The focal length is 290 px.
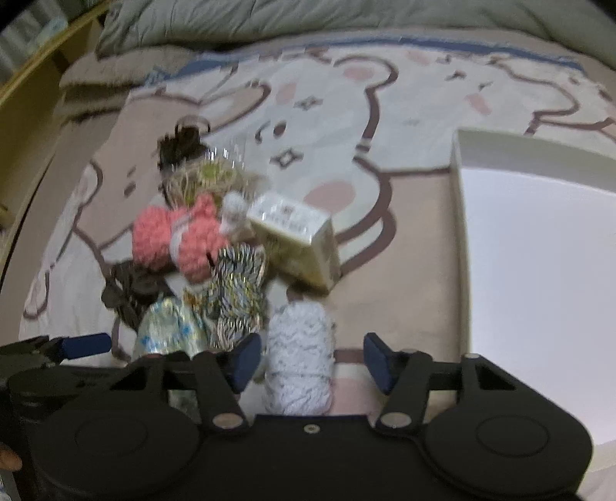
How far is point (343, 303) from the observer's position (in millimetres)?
218

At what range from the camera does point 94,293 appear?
287 millimetres

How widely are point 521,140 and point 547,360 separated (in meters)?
0.192

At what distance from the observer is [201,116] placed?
1.246ft

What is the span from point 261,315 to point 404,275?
0.114 m

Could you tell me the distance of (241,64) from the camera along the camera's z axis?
1.317ft

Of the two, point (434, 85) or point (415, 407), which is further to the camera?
point (434, 85)

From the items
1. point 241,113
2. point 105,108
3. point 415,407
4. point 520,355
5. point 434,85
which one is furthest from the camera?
point 105,108

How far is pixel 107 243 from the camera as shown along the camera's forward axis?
1.042 feet

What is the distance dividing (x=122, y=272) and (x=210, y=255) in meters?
0.105

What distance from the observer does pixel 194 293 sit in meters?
0.236

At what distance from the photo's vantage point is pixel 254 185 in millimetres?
282

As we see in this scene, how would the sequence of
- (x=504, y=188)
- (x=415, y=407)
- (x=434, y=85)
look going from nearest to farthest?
1. (x=415, y=407)
2. (x=504, y=188)
3. (x=434, y=85)

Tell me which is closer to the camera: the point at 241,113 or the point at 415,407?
the point at 415,407

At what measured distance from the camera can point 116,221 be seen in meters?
0.330

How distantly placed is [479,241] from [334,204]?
13.2 centimetres

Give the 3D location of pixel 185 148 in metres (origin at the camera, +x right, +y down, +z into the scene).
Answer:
(-0.135, -0.125, 0.261)

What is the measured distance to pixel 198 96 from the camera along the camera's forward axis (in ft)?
1.344

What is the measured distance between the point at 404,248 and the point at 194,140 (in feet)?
0.771

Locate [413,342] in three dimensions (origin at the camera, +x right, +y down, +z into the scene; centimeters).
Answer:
(7.2, 5.3, 19.5)

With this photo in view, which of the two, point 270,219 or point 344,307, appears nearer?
point 270,219

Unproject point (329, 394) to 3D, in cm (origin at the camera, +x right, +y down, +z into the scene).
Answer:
(1.0, 8.1, 17.4)

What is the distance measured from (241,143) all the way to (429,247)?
25.2 centimetres
